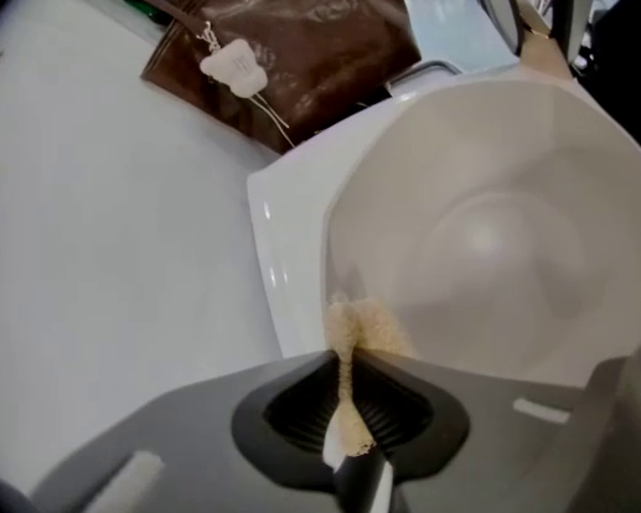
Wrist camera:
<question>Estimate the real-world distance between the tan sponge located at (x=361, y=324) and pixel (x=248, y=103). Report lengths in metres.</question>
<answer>0.321 metres or so.</answer>
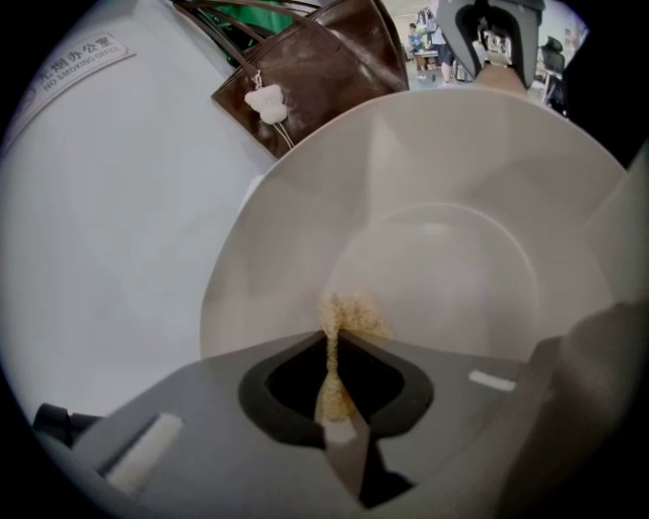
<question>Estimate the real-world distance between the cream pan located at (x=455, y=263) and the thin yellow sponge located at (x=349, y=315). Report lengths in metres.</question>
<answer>0.105 metres or so.</answer>
